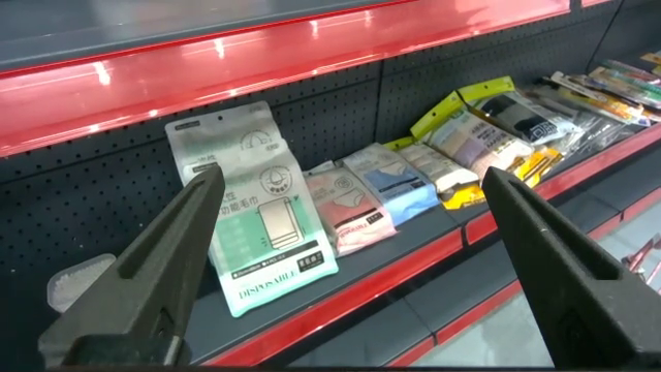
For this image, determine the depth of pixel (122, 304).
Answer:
0.075 metres
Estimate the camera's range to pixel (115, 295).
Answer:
0.077 metres
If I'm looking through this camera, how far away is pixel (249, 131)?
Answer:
0.585 metres
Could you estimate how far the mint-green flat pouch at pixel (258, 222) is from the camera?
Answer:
0.534 metres
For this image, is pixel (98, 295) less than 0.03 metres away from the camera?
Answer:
no
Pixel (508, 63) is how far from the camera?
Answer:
0.879 metres
